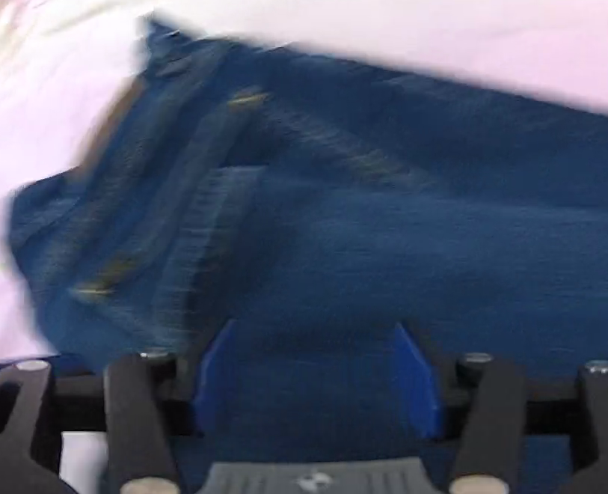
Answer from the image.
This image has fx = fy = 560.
Question: Estimate the true distance between the surface at (x=18, y=129) and the jeans at pixel (x=473, y=233). [millimeters] Digits only.
Answer: 400

Question: What's the 3D distance the surface at (x=354, y=433) to the surface at (x=336, y=240)? [millimeters] Digits only.
Answer: 85

Question: How far away from the viewer does the jeans at pixel (x=473, y=233) sit? [millimeters] Digits only.
Answer: 224

Question: Tell me the distance from the viewpoint to the surface at (x=135, y=330). [millimeters] Digits only.
Answer: 254

Question: How far from the camera would you say the surface at (x=539, y=46) is? [millimeters] Digits only.
Answer: 263

Question: Please compute the straight-line distance between the surface at (x=534, y=247) and the surface at (x=539, y=46). [millimeters] Digits only.
Answer: 122

Question: The surface at (x=18, y=129) is how far from the camera? [millimeters] Digits only.
Answer: 439

